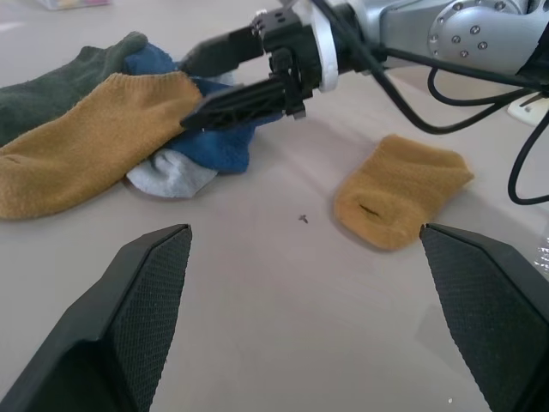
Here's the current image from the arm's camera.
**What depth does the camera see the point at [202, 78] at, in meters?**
roughly 0.286 m

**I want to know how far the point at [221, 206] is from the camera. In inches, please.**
roughly 10.0 in

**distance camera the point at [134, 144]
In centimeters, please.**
roughly 25.2 cm

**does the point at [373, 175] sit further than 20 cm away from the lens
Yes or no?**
yes

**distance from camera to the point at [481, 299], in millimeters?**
roughly 73 mm

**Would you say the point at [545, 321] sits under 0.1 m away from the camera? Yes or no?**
yes

